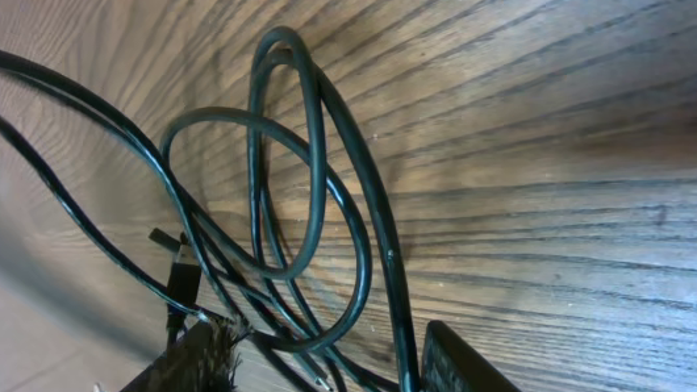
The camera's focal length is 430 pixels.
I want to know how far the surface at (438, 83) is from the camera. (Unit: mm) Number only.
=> 121
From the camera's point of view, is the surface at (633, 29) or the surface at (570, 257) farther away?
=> surface at (570, 257)
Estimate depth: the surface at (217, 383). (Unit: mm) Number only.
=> 81
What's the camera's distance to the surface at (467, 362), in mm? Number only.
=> 74
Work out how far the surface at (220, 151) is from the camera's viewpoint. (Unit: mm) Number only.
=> 204
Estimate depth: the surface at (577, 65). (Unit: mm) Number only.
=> 98
